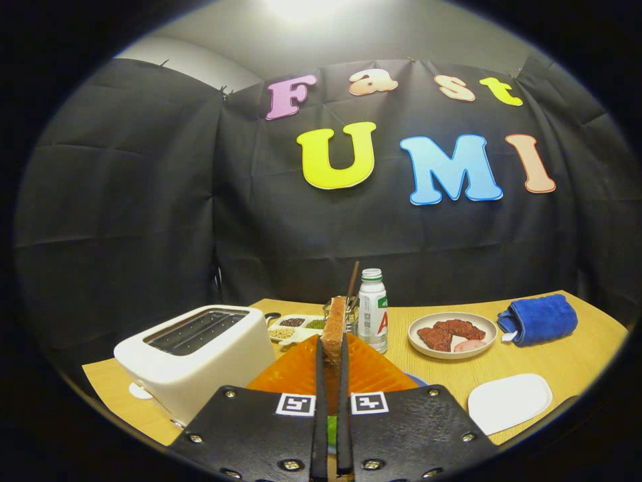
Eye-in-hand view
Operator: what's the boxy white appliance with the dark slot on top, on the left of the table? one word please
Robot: toaster
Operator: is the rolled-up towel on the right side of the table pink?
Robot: no, the towel is blue.
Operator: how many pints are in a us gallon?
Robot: 8 pints
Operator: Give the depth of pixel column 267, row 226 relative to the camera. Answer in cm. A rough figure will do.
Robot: 86
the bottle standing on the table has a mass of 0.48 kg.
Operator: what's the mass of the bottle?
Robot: 0.48 kg
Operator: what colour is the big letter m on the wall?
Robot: the letter m is blue.
